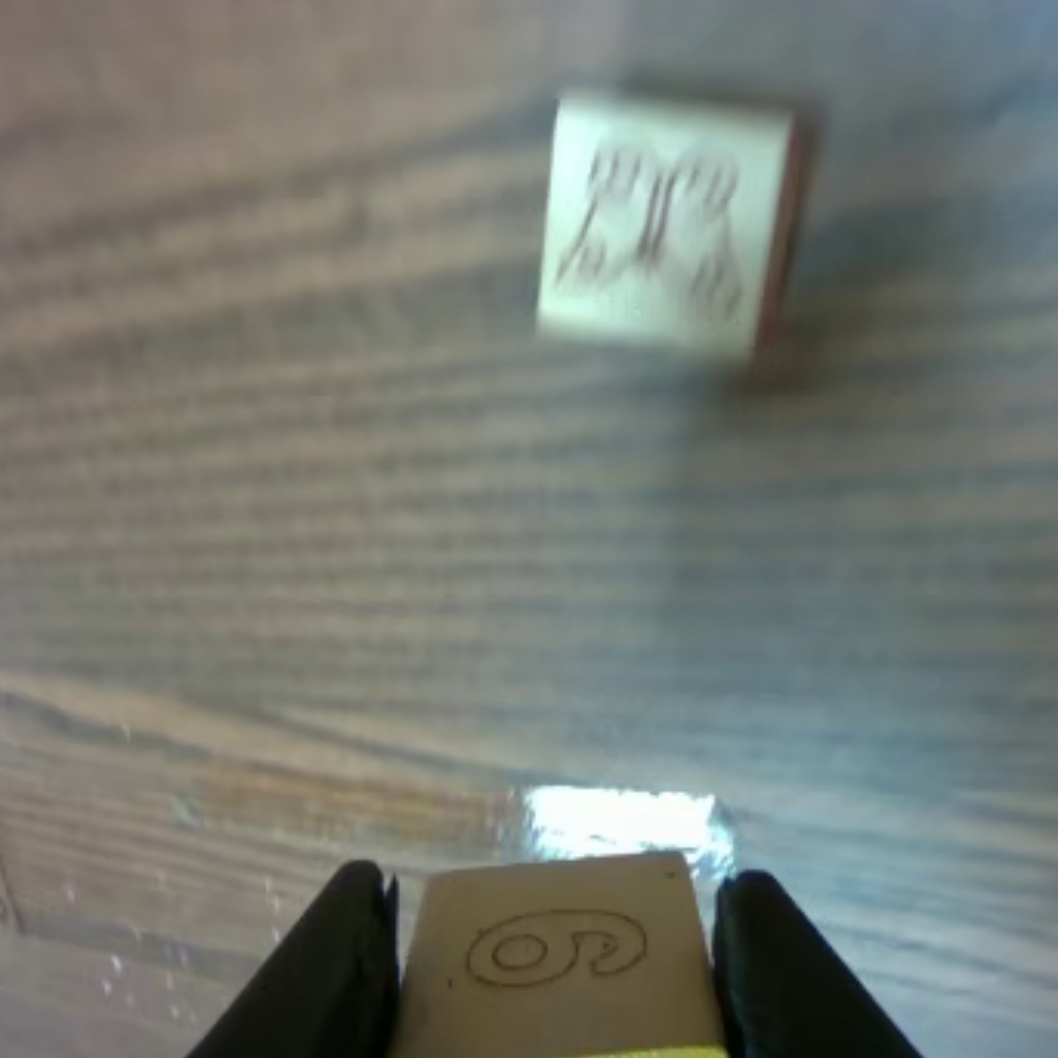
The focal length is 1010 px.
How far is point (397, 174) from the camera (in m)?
0.169
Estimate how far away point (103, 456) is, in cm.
20.4
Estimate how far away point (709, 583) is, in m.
0.180
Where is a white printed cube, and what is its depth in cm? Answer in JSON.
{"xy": [672, 171], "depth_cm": 12.9}
